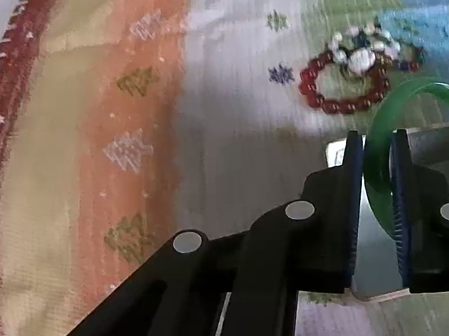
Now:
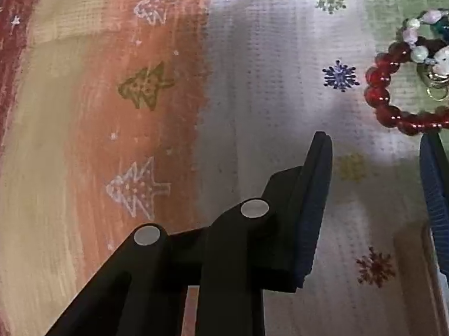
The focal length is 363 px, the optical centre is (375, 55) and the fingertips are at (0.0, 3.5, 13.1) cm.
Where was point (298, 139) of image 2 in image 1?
[249, 116]
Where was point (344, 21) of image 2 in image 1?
[286, 36]
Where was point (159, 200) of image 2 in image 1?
[144, 158]
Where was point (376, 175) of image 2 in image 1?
[305, 141]
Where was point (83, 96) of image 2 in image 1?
[88, 90]
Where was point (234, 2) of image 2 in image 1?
[206, 23]
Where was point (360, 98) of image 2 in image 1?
[295, 89]
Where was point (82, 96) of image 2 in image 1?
[87, 90]
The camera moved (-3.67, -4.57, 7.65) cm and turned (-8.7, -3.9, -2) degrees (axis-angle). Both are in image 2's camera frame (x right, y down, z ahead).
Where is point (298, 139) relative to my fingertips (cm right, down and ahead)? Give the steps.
Same point in image 1: (249, 116)
Lens distortion: small
With the camera's turn undone = (249, 116) rotated by (8.7, 3.9, 2) degrees = (276, 56)
Disparity in y = 56 - 139 = -83 px
Pixels from centre = 56 - 55 = 1 px
Depth = (focal length * move down - pixels from centre * move ahead) / disparity = (363 * (-4.57) - 1 * 7.65) / (-83) = (-1658.91 - 7.65) / (-83) = -1666.56 / (-83) = 20.1 cm
Right of the camera ~ -4.4 cm
Down from the camera ~ 4.8 cm
Offset = (right, down, depth) - fingertips = (-4.4, 4.8, 20.1) - (0.0, 3.5, 13.1) = (-4.4, 1.3, 7.0) cm
Between the fingers? no
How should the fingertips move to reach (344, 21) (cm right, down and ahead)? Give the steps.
Same point in image 1: (286, 36)
Lens distortion: small
With the camera's turn undone = (286, 36) rotated by (8.7, 3.9, 2) degrees = (312, -22)
Disparity in y = -22 - 21 = -43 px
Pixels from centre = -22 - 55 = -77 px
Depth = (focal length * move down - pixels from centre * move ahead) / disparity = (363 * (-4.57) - (-77) * 7.65) / (-43) = (-1658.91 - (-589.05)) / (-43) = -1069.86 / (-43) = 24.9 cm
Right of the camera = (x - centre x) * depth / focal length = (344 - 375) * 24.9 / 363 = -2.1 cm
Down from the camera = (y - centre y) * depth / focal length = (21 - 55) * 24.9 / 363 = -2.3 cm
Offset = (right, down, depth) - fingertips = (-2.1, -2.3, 24.9) - (0.0, 3.5, 13.1) = (-2.1, -5.8, 11.8) cm
Between the fingers? no
